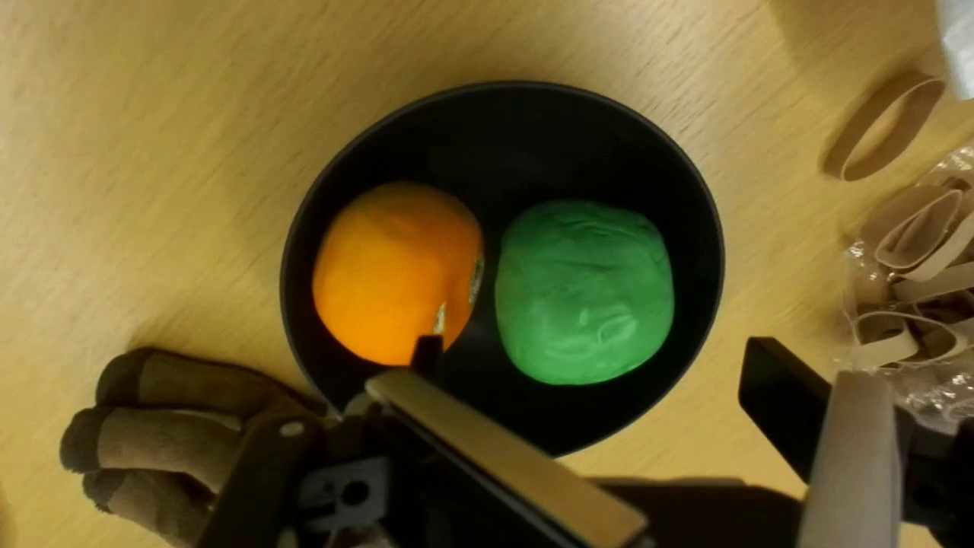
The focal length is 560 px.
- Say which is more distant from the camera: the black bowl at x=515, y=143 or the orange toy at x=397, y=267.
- The black bowl is the farther one.
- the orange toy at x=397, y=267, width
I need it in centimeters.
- It's about 6.5 cm across.
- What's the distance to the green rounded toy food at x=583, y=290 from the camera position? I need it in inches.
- Looks like 8.3 in.
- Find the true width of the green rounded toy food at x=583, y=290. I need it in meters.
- I'd say 0.071 m.
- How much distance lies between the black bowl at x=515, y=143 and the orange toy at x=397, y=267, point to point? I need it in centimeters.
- Around 8.3 cm.
